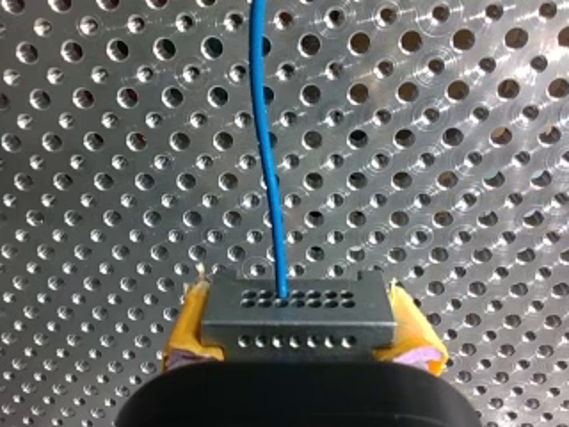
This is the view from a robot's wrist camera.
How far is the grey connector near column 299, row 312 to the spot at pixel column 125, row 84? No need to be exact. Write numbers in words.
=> One hundred sixty millimetres
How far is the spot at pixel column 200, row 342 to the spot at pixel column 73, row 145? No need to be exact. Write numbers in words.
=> One hundred sixty-seven millimetres
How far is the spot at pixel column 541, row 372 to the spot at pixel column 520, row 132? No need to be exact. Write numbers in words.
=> One hundred forty-two millimetres
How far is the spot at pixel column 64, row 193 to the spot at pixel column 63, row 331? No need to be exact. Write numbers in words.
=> Ninety-two millimetres
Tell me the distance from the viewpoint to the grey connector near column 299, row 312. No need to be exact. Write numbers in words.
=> One hundred thirteen millimetres
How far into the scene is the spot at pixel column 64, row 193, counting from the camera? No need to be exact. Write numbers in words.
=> Two hundred sixty-two millimetres
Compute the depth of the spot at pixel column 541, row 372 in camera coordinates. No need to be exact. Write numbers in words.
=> Two hundred ninety millimetres
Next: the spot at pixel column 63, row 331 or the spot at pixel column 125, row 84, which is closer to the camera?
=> The spot at pixel column 125, row 84
